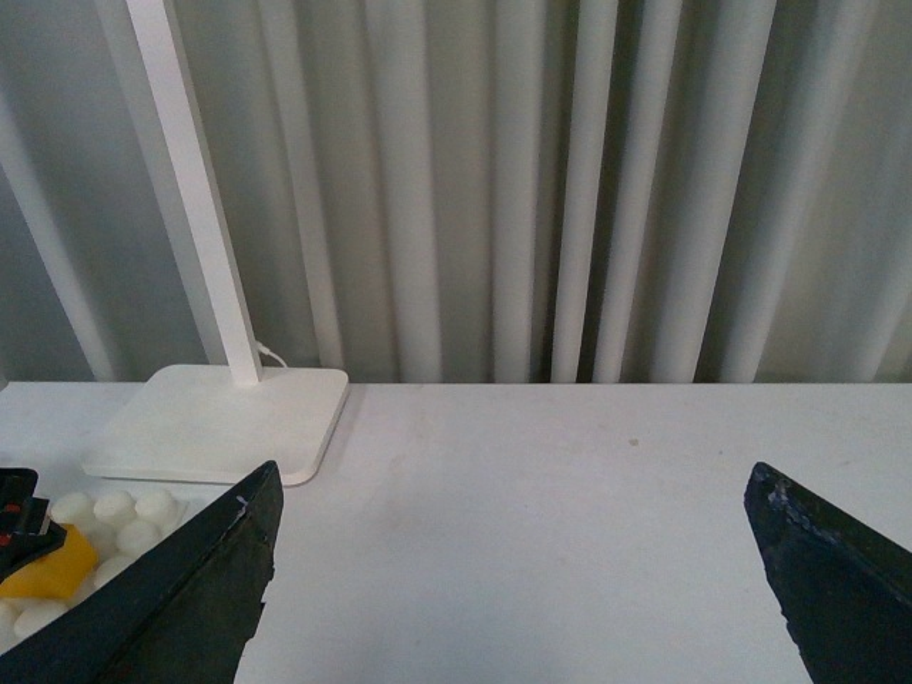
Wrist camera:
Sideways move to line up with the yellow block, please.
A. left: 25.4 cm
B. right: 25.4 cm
A
